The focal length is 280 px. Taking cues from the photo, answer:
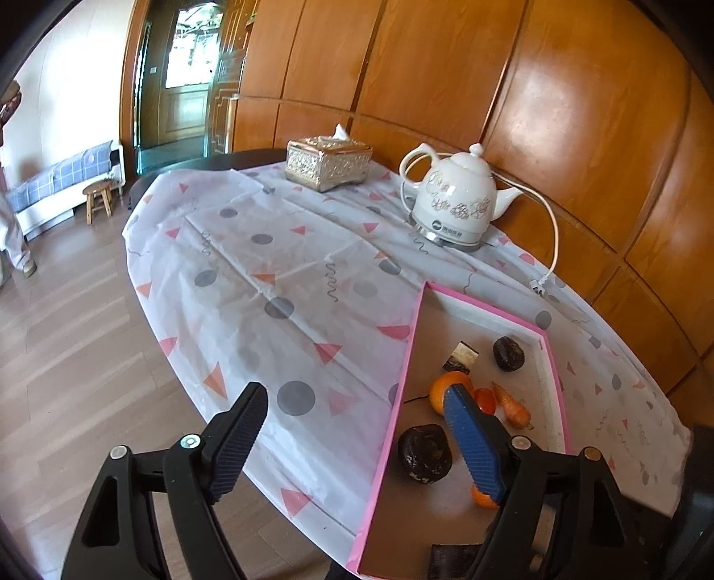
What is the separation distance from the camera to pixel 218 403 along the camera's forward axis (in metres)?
0.204

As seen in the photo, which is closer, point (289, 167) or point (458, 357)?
point (458, 357)

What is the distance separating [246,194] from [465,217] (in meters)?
0.392

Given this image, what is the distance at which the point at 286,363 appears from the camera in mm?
224

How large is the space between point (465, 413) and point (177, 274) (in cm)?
31.8

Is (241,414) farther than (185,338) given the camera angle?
No

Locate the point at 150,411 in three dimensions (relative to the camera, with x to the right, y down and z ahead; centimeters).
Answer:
(-62.1, 30.7, 62.3)

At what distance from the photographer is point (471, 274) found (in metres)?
0.375

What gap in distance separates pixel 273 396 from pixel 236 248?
0.693ft

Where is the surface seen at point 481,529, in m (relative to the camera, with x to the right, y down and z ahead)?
(0.098, 0.169, 0.144)

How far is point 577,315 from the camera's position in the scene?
16.24 inches

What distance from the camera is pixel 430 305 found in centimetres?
31.6

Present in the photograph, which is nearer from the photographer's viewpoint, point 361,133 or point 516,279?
point 516,279

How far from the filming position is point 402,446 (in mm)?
165

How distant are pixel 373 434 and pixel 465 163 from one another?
1.425ft

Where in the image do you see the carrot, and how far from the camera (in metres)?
(512,404), 0.222 metres

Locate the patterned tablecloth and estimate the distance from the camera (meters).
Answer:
(285,277), 0.304 meters

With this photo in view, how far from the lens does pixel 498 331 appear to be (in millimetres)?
313

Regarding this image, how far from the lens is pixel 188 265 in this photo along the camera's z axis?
0.928 ft
